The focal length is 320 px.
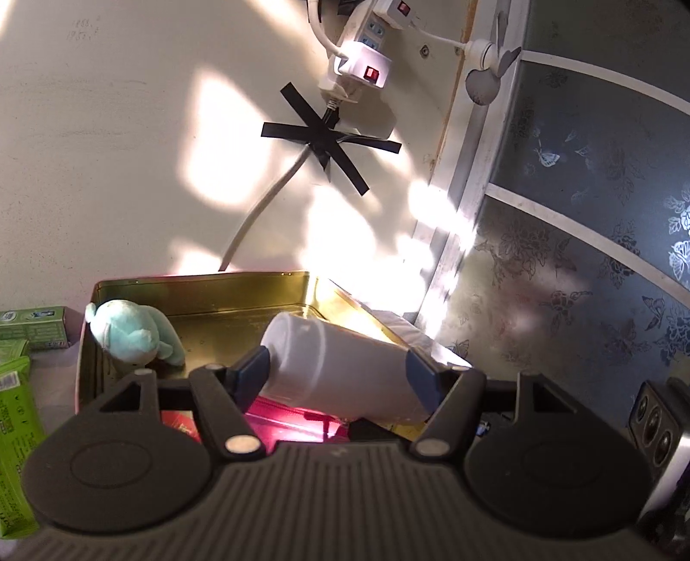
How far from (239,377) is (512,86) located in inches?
24.13

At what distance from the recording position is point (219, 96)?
0.951 ft

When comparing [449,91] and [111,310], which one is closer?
[111,310]

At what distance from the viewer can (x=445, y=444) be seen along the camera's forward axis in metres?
0.06

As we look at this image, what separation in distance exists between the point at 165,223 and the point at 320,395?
288mm

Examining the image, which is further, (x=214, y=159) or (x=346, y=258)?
(x=346, y=258)

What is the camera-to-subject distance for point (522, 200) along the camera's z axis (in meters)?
0.47

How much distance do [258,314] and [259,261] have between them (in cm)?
7.3

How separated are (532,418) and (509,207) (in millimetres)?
524

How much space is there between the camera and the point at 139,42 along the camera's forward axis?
206 mm

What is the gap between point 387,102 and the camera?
422 millimetres

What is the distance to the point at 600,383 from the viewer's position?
14.56 inches

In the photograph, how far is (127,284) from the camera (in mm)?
316

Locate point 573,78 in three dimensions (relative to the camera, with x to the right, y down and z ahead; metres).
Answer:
(0.398, -0.335, 0.350)

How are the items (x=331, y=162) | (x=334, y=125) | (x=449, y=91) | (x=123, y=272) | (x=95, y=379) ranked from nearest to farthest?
(x=95, y=379)
(x=123, y=272)
(x=334, y=125)
(x=331, y=162)
(x=449, y=91)

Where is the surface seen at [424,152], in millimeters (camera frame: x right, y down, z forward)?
(152, -218, 517)

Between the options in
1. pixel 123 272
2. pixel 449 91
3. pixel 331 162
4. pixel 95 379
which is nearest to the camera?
pixel 95 379

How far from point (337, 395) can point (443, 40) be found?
42.7 cm

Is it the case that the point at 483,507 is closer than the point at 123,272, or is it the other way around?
the point at 483,507

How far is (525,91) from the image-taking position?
0.43 m

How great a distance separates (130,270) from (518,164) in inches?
23.79

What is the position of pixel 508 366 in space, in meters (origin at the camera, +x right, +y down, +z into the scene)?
(0.314, 0.163, 0.515)

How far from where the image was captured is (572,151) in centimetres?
38.8
